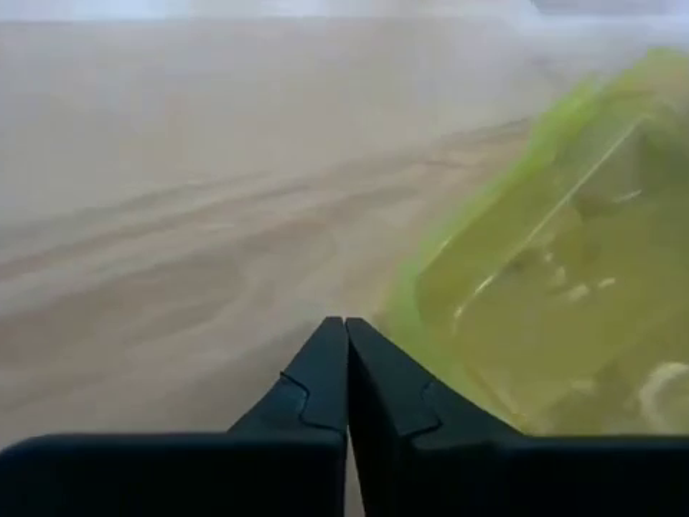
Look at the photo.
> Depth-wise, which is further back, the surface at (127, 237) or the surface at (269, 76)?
Farther: the surface at (269, 76)
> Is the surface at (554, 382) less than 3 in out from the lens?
No.
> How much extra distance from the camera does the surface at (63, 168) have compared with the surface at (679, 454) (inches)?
Depth difference is 2.3 in.
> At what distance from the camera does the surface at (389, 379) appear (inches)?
Maybe 2.9 in.
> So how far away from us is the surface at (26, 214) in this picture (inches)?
Looks like 3.4 in.
